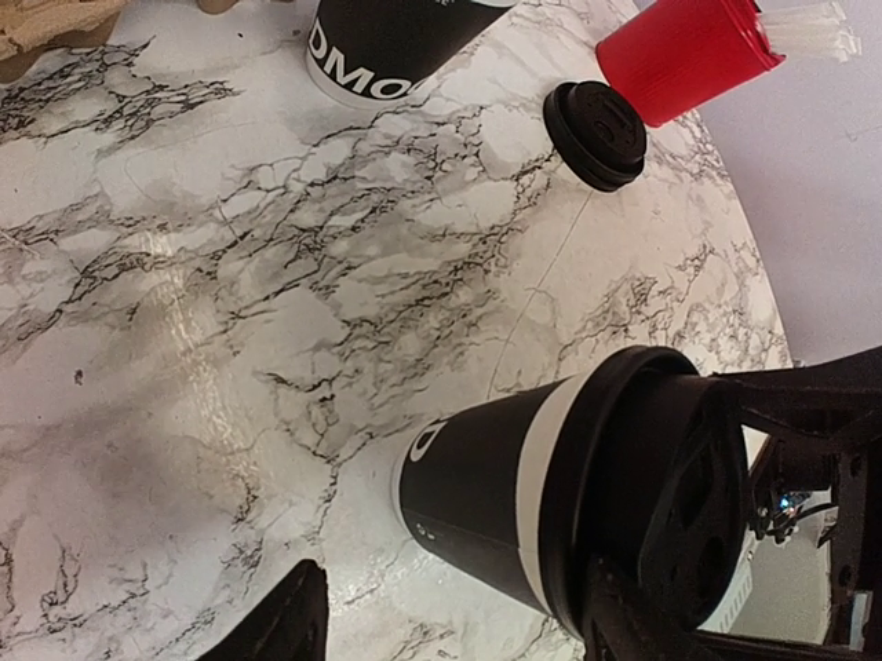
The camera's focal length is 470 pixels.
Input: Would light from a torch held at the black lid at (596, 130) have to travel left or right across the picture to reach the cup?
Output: left
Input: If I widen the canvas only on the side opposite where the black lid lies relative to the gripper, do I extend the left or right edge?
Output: left
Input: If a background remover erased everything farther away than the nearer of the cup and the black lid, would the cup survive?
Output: yes
